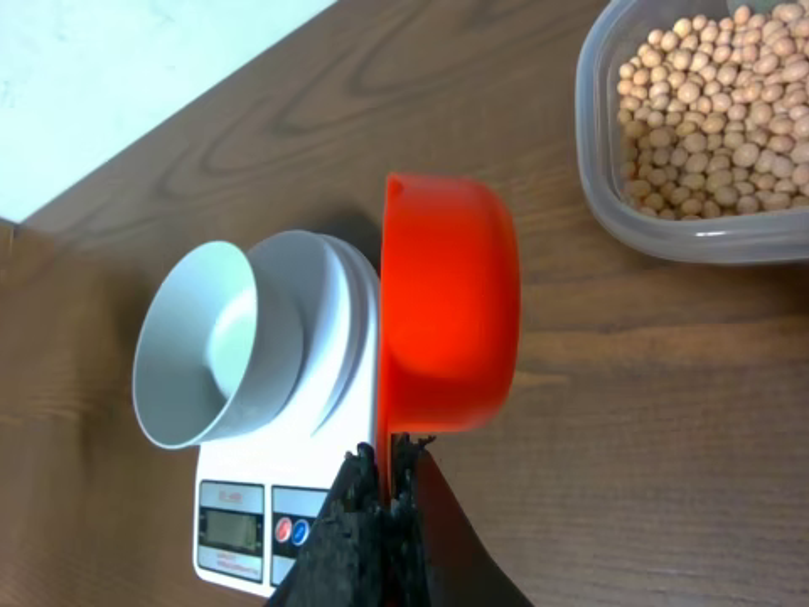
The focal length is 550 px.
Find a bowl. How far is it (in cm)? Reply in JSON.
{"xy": [218, 365], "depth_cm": 35.9}
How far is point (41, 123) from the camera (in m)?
0.676
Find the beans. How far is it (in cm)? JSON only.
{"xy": [766, 93], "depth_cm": 18.3}
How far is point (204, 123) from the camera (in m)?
0.574
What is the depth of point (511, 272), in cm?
9.7
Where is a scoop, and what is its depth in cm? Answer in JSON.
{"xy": [449, 304], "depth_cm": 9.1}
